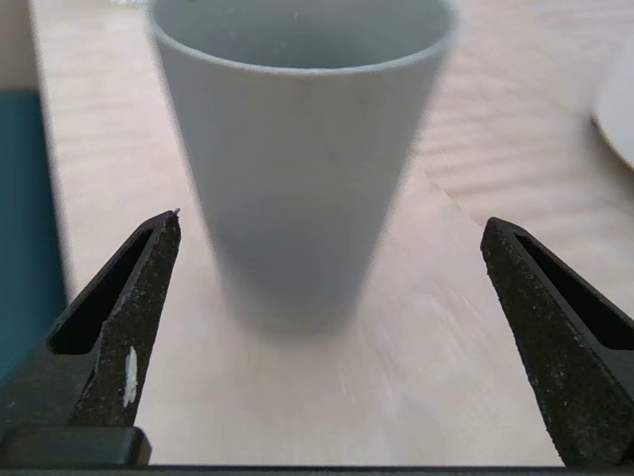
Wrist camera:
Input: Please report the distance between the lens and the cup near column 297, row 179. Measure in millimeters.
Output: 104 millimetres.
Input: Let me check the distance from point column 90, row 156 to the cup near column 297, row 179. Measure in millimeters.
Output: 175 millimetres.
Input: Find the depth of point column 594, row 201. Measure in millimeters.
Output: 228 millimetres.
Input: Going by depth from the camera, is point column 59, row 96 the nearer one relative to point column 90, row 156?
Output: No.
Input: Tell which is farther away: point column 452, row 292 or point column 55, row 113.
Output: Point column 55, row 113.
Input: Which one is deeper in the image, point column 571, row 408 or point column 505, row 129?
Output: Point column 505, row 129.
